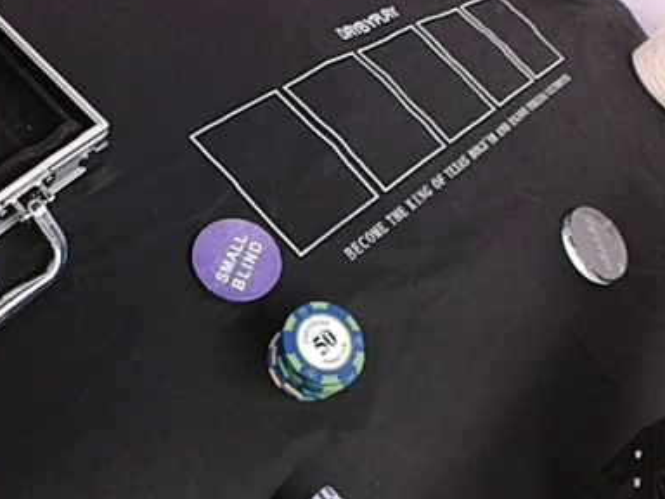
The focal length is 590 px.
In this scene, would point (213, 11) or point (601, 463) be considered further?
point (213, 11)

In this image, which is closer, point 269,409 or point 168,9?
point 269,409

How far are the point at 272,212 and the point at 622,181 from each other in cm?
32.3

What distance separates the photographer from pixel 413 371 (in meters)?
0.311

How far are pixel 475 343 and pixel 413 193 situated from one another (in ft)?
0.334

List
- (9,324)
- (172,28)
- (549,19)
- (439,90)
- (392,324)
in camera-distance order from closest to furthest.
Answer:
(9,324), (392,324), (172,28), (439,90), (549,19)

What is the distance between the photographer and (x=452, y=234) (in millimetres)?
366

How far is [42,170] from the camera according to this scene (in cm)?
25.2

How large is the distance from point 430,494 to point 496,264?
0.154 meters

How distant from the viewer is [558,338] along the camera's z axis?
360 mm

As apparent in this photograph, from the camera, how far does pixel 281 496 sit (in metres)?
0.255

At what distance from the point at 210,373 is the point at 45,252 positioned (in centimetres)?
10.1

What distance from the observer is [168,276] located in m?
0.285

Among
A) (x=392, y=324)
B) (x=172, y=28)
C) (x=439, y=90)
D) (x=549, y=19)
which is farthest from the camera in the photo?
(x=549, y=19)

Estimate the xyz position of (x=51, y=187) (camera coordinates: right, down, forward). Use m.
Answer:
(-0.139, -0.033, 0.270)

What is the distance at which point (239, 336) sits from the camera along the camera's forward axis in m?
0.284

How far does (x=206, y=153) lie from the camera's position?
0.328 m

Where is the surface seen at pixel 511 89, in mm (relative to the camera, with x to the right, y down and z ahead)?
(149, -135, 467)

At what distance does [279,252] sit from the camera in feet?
1.024

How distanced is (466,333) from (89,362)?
0.207 metres

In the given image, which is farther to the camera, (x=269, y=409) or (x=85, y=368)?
(x=269, y=409)

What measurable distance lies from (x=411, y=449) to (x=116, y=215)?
0.194 meters

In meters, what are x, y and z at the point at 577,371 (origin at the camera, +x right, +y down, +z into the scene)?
(0.160, 0.077, 0.355)
